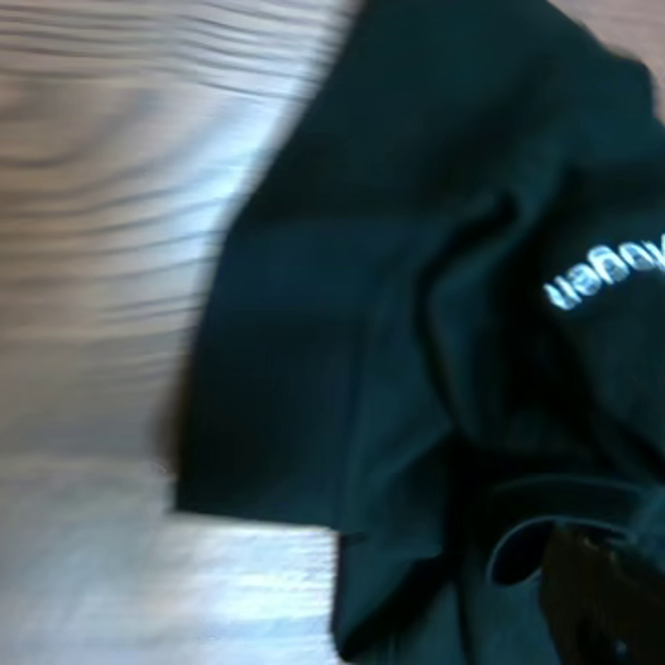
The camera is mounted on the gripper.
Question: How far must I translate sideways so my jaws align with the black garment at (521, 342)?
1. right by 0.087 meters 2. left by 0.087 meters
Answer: 1. right by 0.087 meters

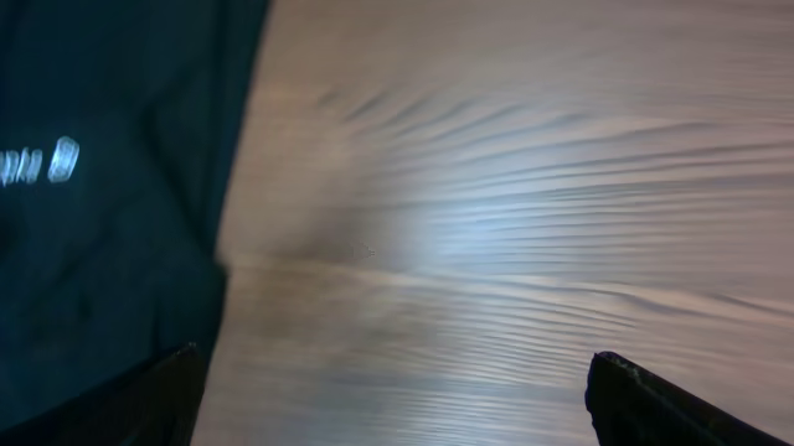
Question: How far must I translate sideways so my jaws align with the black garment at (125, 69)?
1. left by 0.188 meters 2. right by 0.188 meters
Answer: 1. left by 0.188 meters

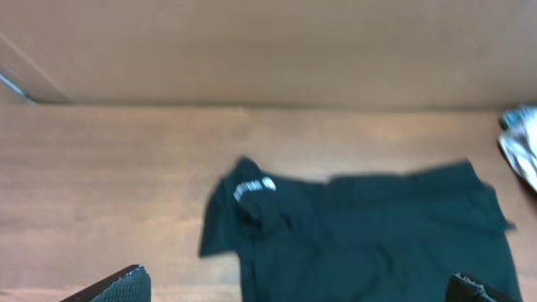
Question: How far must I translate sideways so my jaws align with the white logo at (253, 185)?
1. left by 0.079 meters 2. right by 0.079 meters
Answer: 1. left by 0.079 meters

